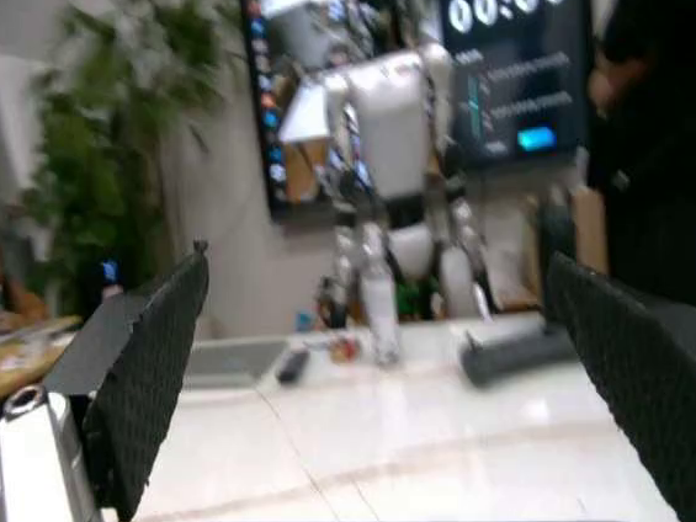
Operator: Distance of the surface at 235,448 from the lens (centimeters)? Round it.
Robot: Somewhere near 67 centimeters.
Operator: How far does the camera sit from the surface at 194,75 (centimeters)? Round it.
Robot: The camera is 273 centimeters from the surface at 194,75.
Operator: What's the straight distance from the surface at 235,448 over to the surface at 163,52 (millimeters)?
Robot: It's about 2691 millimeters.
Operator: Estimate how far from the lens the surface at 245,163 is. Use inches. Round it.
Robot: 112 inches or so.
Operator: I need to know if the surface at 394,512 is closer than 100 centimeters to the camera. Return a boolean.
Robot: true
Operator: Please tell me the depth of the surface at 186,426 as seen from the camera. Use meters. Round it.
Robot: About 0.77 meters from the camera.
